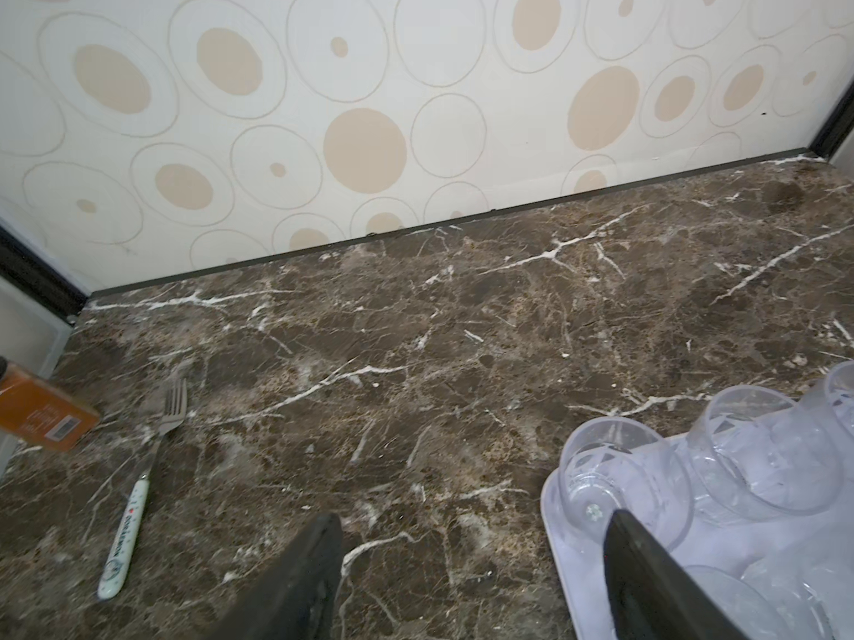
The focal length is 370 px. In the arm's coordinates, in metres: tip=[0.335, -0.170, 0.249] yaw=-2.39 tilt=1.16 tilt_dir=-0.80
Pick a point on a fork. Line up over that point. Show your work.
Fork: at (115, 570)
Going straight down, the gripper lands at: (478, 615)
Error right in the picture ≈ -0.290 m
Error up in the picture ≈ 0.029 m
Picture right, in the arm's axes = (cos(yaw), sin(yaw)) = (cos(-2.39), sin(-2.39)) = (-0.731, -0.683)
Picture up, in the arm's axes = (-sin(yaw), cos(yaw)) = (0.683, -0.731)
Move = error right × picture right + error up × picture up = -0.290 × (-0.731, -0.683) + 0.029 × (0.683, -0.731) = (0.232, 0.177) m
New position = tip + move = (0.335, -0.170) + (0.232, 0.177) = (0.567, 0.007) m
Distance to move = √(0.232² + 0.177²) = 0.292 m
Lined up already (within 0.02 m)? 0.292 ≥ 0.02, so no
